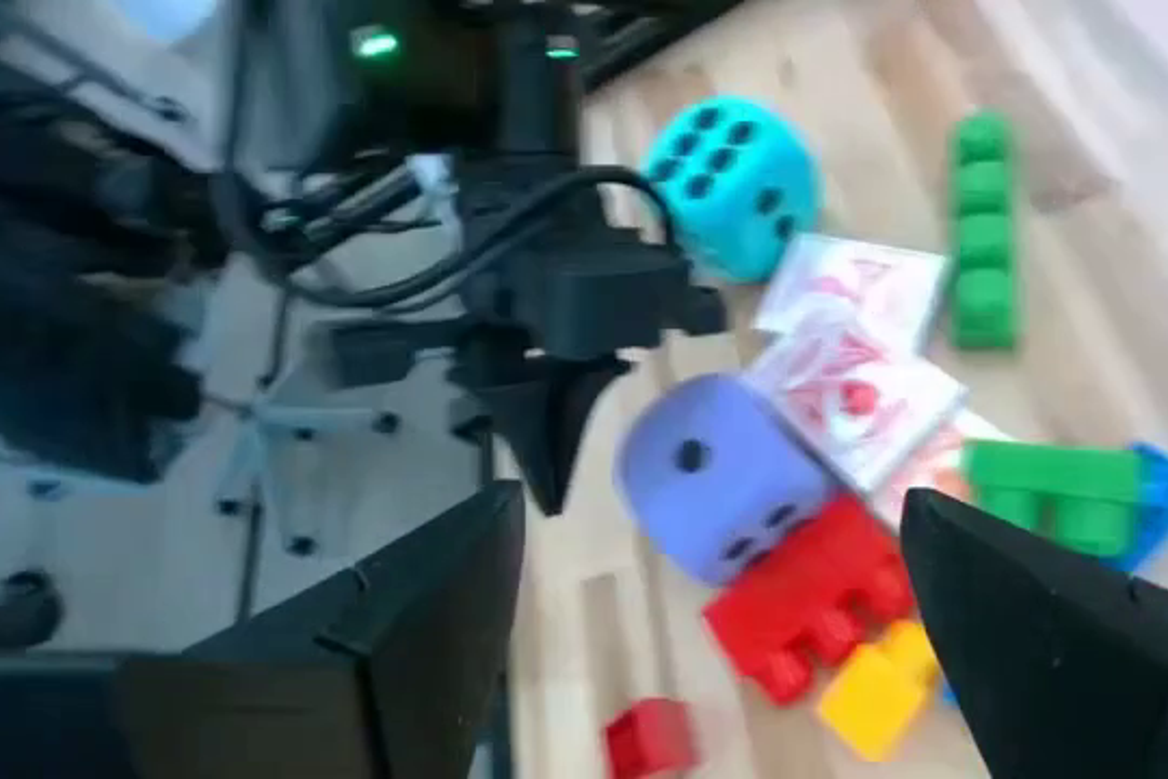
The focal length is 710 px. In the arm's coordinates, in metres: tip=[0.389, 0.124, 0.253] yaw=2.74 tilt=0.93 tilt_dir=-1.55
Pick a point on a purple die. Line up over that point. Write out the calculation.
Purple die: at (723, 483)
Going straight down, the gripper lands at: (956, 665)
Error right in the image: about -0.076 m
Error up in the image: about 0.073 m
Image right, in the arm's axes = (cos(yaw), sin(yaw)) = (cos(2.74), sin(2.74)) = (-0.920, 0.391)
Image up, in the arm's axes = (-sin(yaw), cos(yaw)) = (-0.391, -0.920)
Move = error right * image right + error up * image up = -0.076 * (-0.920, 0.391) + 0.073 * (-0.391, -0.920) = (0.041, -0.097) m
Goal = tip + move = (0.389, 0.124) + (0.041, -0.097) = (0.430, 0.027) m
Length of the move = sqrt(0.041^2 + (-0.097)^2) = 0.105 m
Lined up before moving (within 0.02 m)? 0.105 >= 0.02, so no
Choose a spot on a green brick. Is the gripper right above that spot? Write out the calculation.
Green brick: at (987, 295)
Going straight down, the gripper lands at: (956, 665)
Error right in the image: about 0.047 m
Error up in the image: about 0.162 m
Image right, in the arm's axes = (cos(yaw), sin(yaw)) = (cos(2.74), sin(2.74)) = (-0.920, 0.391)
Image up, in the arm's axes = (-sin(yaw), cos(yaw)) = (-0.391, -0.920)
Move = error right * image right + error up * image up = 0.047 * (-0.920, 0.391) + 0.162 * (-0.391, -0.920) = (-0.107, -0.131) m
Goal = tip + move = (0.389, 0.124) + (-0.107, -0.131) = (0.282, -0.007) m
Length of the move = sqrt((-0.107)^2 + (-0.131)^2) = 0.169 m
Lined up (within 0.02 m)? 0.169 >= 0.02, so no
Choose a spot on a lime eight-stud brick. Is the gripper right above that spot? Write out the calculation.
Lime eight-stud brick: at (983, 148)
Going straight down, the gripper lands at: (956, 665)
Error right in the image: about 0.063 m
Error up in the image: about 0.248 m
Image right, in the arm's axes = (cos(yaw), sin(yaw)) = (cos(2.74), sin(2.74)) = (-0.920, 0.391)
Image up, in the arm's axes = (-sin(yaw), cos(yaw)) = (-0.391, -0.920)
Move = error right * image right + error up * image up = 0.063 * (-0.920, 0.391) + 0.248 * (-0.391, -0.920) = (-0.155, -0.204) m
Goal = tip + move = (0.389, 0.124) + (-0.155, -0.204) = (0.234, -0.080) m
Length of the move = sqrt((-0.155)^2 + (-0.204)^2) = 0.256 m
Lined up (within 0.02 m)? 0.256 >= 0.02, so no
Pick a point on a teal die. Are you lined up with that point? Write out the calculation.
Teal die: at (727, 163)
Going straight down, the gripper lands at: (956, 665)
Error right in the image: about -0.064 m
Error up in the image: about 0.261 m
Image right, in the arm's axes = (cos(yaw), sin(yaw)) = (cos(2.74), sin(2.74)) = (-0.920, 0.391)
Image up, in the arm's axes = (-sin(yaw), cos(yaw)) = (-0.391, -0.920)
Move = error right * image right + error up * image up = -0.064 * (-0.920, 0.391) + 0.261 * (-0.391, -0.920) = (-0.043, -0.265) m
Goal = tip + move = (0.389, 0.124) + (-0.043, -0.265) = (0.346, -0.141) m
Length of the move = sqrt((-0.043)^2 + (-0.265)^2) = 0.268 m
Lined up (within 0.02 m)? 0.268 >= 0.02, so no
